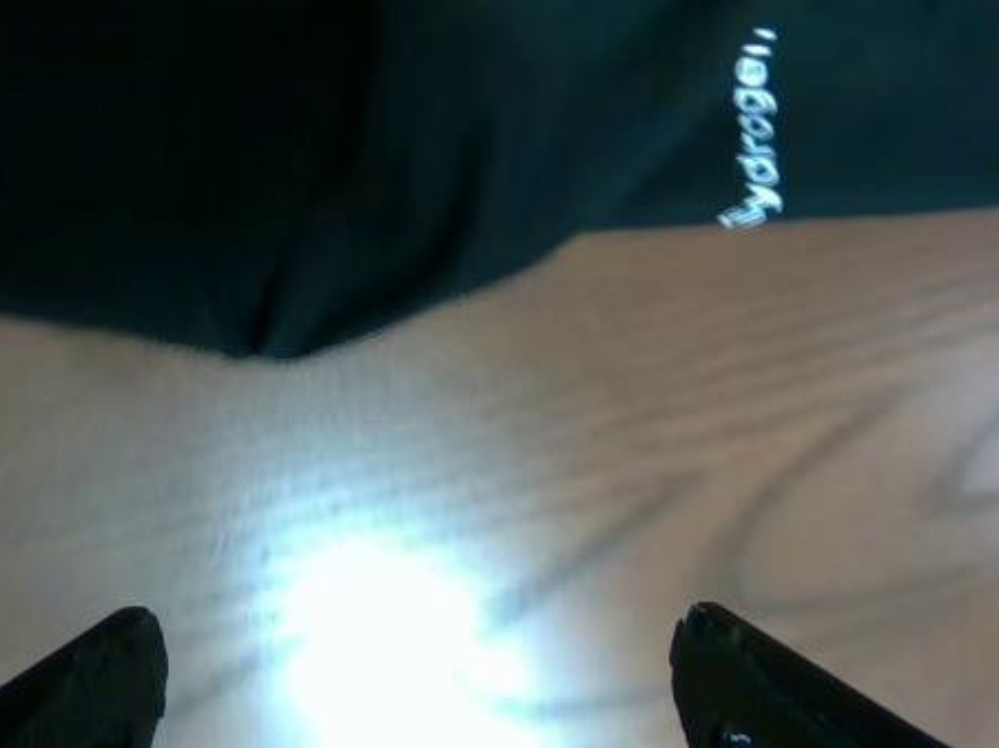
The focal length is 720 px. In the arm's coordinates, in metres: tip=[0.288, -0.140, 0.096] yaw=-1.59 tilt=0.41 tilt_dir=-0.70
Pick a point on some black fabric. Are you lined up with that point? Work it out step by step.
Black fabric: pixel (227, 169)
Spot straight below the gripper: (314, 455)
Error right in the picture ~ -0.022 m
Error up in the picture ~ 0.073 m
Picture right, in the arm's axes = (cos(yaw), sin(yaw)) = (cos(-1.59), sin(-1.59)) = (-0.019, -1.000)
Picture up, in the arm's axes = (-sin(yaw), cos(yaw)) = (1.000, -0.019)
Move = error right * picture right + error up * picture up = -0.022 * (-0.019, -1.000) + 0.073 * (1.000, -0.019) = (0.073, 0.021) m
New position = tip + move = (0.288, -0.140) + (0.073, 0.021) = (0.361, -0.119) m
Distance to move = sqrt(0.073**2 + 0.021**2) = 0.076 m
Lined up (within 0.02 m)? 0.076 >= 0.02, so no
